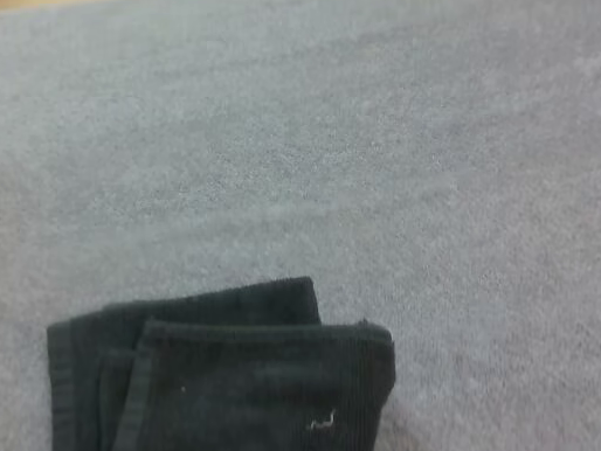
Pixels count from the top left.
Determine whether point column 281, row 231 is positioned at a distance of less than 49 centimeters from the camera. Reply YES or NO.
YES
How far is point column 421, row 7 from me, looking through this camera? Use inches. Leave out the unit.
17.8
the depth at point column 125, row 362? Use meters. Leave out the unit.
0.353
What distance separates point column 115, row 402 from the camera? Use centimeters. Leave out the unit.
34.7
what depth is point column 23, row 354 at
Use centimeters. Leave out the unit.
36.8
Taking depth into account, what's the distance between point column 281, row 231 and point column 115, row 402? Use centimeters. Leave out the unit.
12.5
